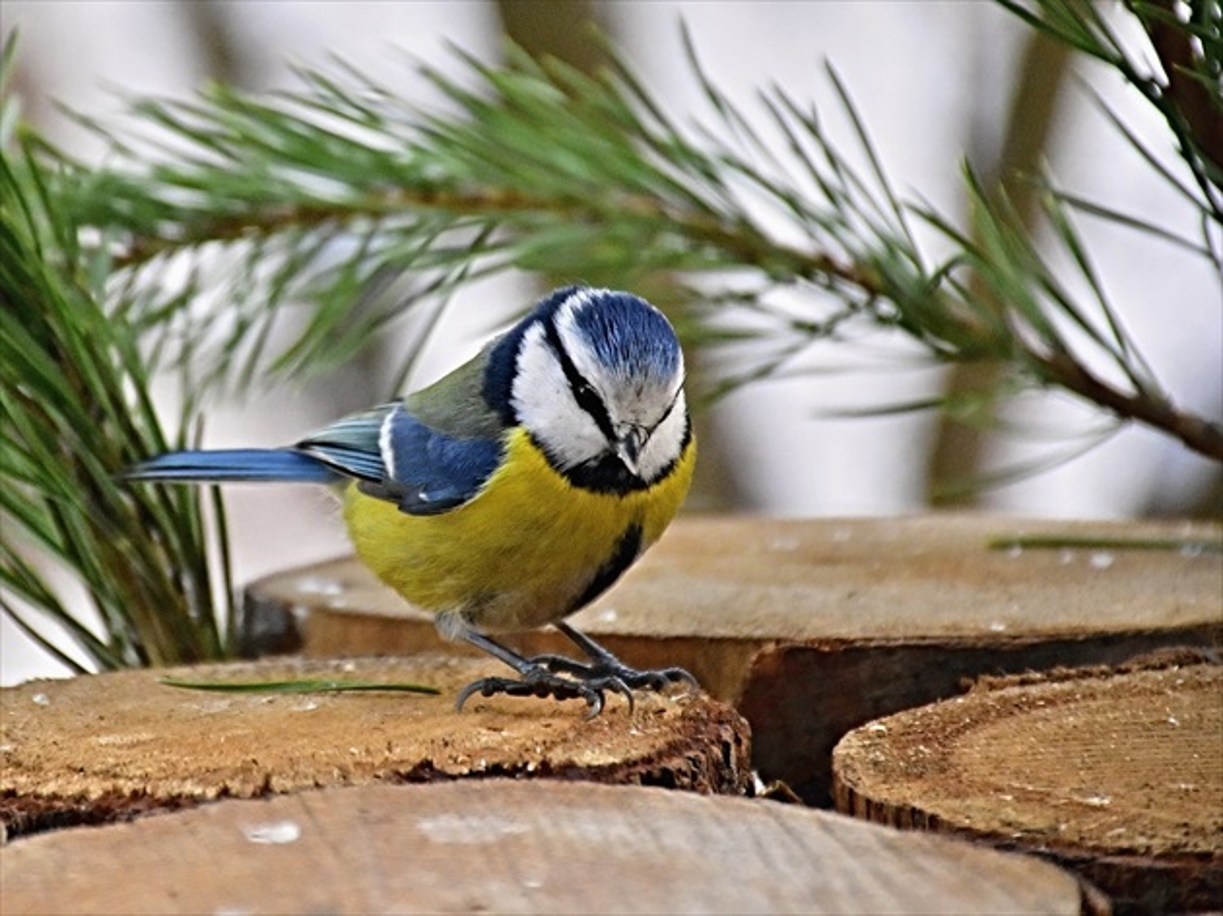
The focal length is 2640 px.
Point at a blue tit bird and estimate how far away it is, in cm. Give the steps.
Pixel: (511, 482)
Edge pixels: (131, 478), (694, 439)
Apparent size = √((694 − 131)² + (478 − 439)²) = 564 px
Actual size ≈ 9.9 cm
Depth = focal length × actual size ÷ apparent size = 2640 × 9.9 ÷ 564 = 46.3 cm
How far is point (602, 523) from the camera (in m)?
0.456
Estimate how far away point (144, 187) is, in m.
0.502
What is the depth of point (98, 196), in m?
0.497
